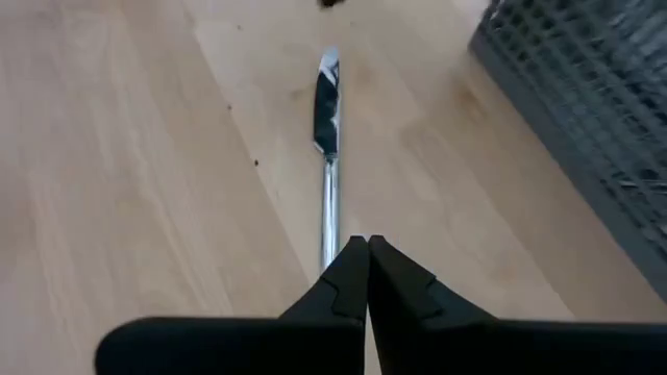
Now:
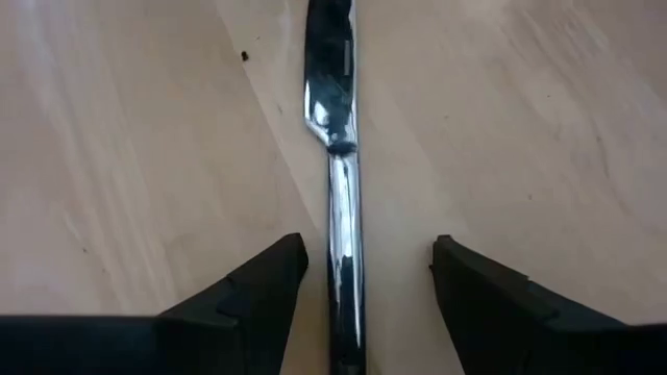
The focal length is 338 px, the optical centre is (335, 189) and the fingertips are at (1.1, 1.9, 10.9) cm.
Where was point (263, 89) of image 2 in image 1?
[267, 180]
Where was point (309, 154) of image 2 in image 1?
[299, 221]
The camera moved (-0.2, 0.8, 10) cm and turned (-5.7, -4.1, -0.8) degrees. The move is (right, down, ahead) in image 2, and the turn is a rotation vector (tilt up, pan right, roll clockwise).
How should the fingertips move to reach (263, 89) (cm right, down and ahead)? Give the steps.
In image 1: (267, 180)
Lens distortion: small
Corrected for the turn = (267, 180) rotated by (5.7, 4.1, 0.8) degrees = (292, 146)
Disparity in y = 146 - 89 = 57 px
Pixels from centre = 146 - 189 = -43 px
Depth = (focal length * move down - pixels from centre * move ahead) / disparity = (338 * 0.8 - (-43) * 10) / 57 = (270.4 - (-430)) / 57 = 700.4 / 57 = 12.3 cm
Right of the camera = (x - centre x) * depth / focal length = (263 - 335) * 12.3 / 338 = -2.6 cm
Down from the camera = (y - centre y) * depth / focal length = (89 - 189) * 12.3 / 338 = -3.6 cm
From the fingertips = (right, down, depth) - fingertips = (-2.6, -3.6, 12.3) - (1.1, 1.9, 10.9) = (-3.7, -5.5, 1.4) cm
Between the fingers? no
